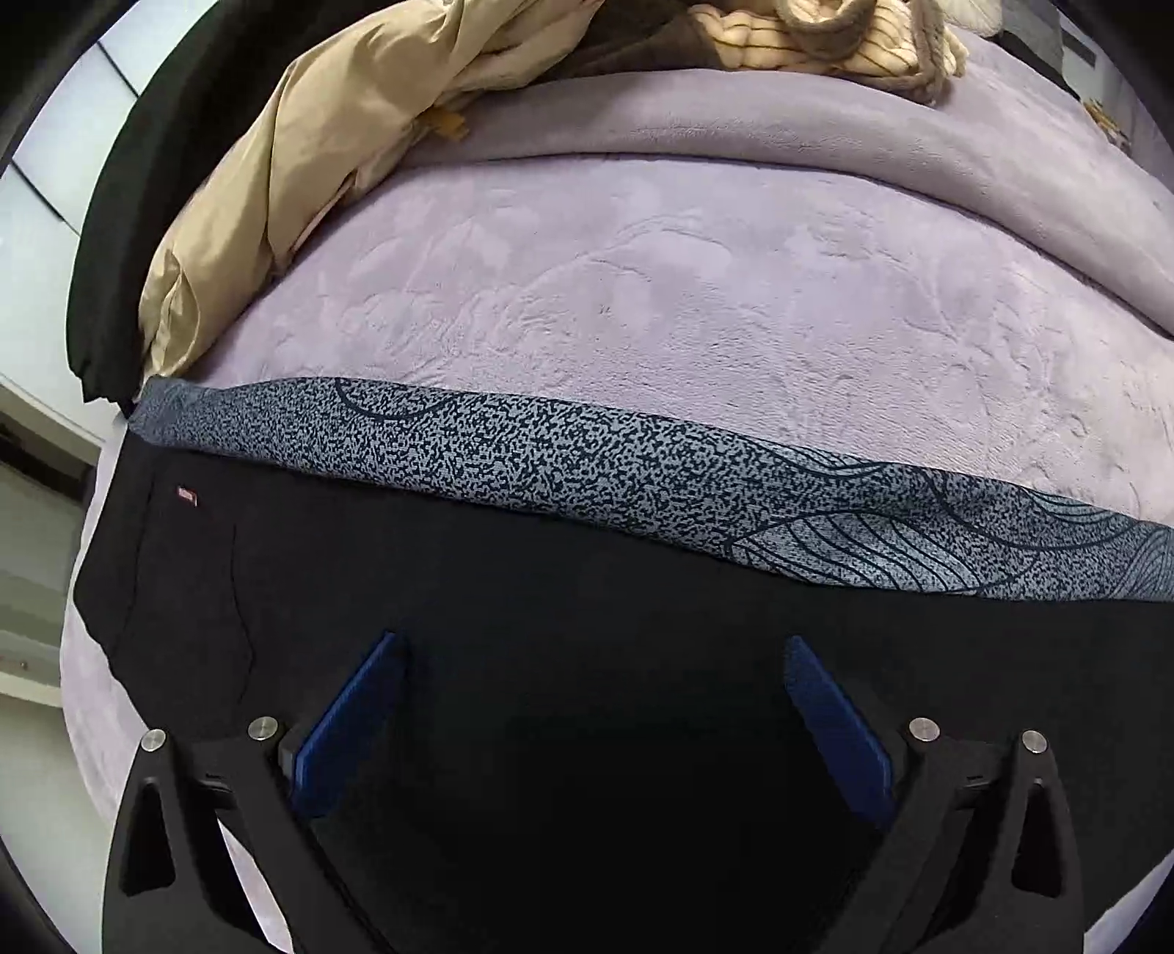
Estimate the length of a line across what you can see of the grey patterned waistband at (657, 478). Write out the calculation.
Real size ≈ 3.0 cm
Edge pixels: (646, 536), (669, 419)
Size in the image = √((669 - 646)² + (536 - 419)²) = 119 px
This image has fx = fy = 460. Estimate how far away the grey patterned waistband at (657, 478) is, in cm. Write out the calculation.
Distance = focal length × real size / size in the image = 460 × 3.0 / 119 = 11.6 cm
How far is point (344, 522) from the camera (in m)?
0.14
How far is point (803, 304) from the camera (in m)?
0.14
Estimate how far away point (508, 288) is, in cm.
16.6
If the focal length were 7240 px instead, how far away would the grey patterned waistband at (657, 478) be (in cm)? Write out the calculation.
Distance = focal length × real size / size in the image = 7240 × 3.0 / 119 = 182.5 cm
